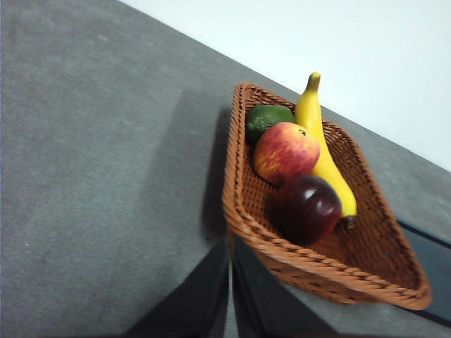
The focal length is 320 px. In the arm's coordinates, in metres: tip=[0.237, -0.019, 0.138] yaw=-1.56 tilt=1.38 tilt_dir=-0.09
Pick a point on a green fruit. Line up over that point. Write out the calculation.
Green fruit: at (266, 119)
Where the gripper would land: below the picture
Error right in the picture ≈ 0.070 m
Error up in the picture ≈ 0.274 m
Picture right, in the arm's axes = (cos(yaw), sin(yaw)) = (cos(-1.56), sin(-1.56)) = (0.011, -1.000)
Picture up, in the arm's axes = (-sin(yaw), cos(yaw)) = (1.000, 0.011)
Move = error right × picture right + error up × picture up = 0.070 × (0.011, -1.000) + 0.274 × (1.000, 0.011) = (0.275, -0.067) m
New position = tip + move = (0.237, -0.019) + (0.275, -0.067) = (0.512, -0.086) m
Length of the move = √(0.275² + (-0.067)²) = 0.283 m
Lined up to begin with (within 0.02 m)? 0.283 ≥ 0.02, so no
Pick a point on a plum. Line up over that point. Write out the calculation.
Plum: at (308, 208)
Where the gripper would land: below the picture
Error right in the picture ≈ 0.101 m
Error up in the picture ≈ 0.131 m
Picture right, in the arm's axes = (cos(yaw), sin(yaw)) = (cos(-1.56), sin(-1.56)) = (0.011, -1.000)
Picture up, in the arm's axes = (-sin(yaw), cos(yaw)) = (1.000, 0.011)
Move = error right × picture right + error up × picture up = 0.101 × (0.011, -1.000) + 0.131 × (1.000, 0.011) = (0.132, -0.100) m
New position = tip + move = (0.237, -0.019) + (0.132, -0.100) = (0.369, -0.119) m
Length of the move = √(0.132² + (-0.100)²) = 0.166 m
Lined up to begin with (within 0.02 m)? 0.166 ≥ 0.02, so no
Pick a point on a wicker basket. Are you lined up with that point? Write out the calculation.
Wicker basket: at (244, 212)
Where the gripper would land: below the picture
Error right in the picture ≈ 0.034 m
Error up in the picture ≈ 0.088 m
Picture right, in the arm's axes = (cos(yaw), sin(yaw)) = (cos(-1.56), sin(-1.56)) = (0.011, -1.000)
Picture up, in the arm's axes = (-sin(yaw), cos(yaw)) = (1.000, 0.011)
Move = error right × picture right + error up × picture up = 0.034 × (0.011, -1.000) + 0.088 × (1.000, 0.011) = (0.088, -0.033) m
New position = tip + move = (0.237, -0.019) + (0.088, -0.033) = (0.325, -0.052) m
Length of the move = √(0.088² + (-0.033)²) = 0.094 m
Lined up (within 0.02 m)? 0.094 ≥ 0.02, so no
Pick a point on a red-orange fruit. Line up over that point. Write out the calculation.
Red-orange fruit: at (285, 152)
Where the gripper would land: below the picture
Error right in the picture ≈ 0.084 m
Error up in the picture ≈ 0.204 m
Picture right, in the arm's axes = (cos(yaw), sin(yaw)) = (cos(-1.56), sin(-1.56)) = (0.011, -1.000)
Picture up, in the arm's axes = (-sin(yaw), cos(yaw)) = (1.000, 0.011)
Move = error right × picture right + error up × picture up = 0.084 × (0.011, -1.000) + 0.204 × (1.000, 0.011) = (0.205, -0.082) m
New position = tip + move = (0.237, -0.019) + (0.205, -0.082) = (0.442, -0.101) m
Length of the move = √(0.205² + (-0.082)²) = 0.221 m
Lined up to begin with (within 0.02 m)? 0.221 ≥ 0.02, so no
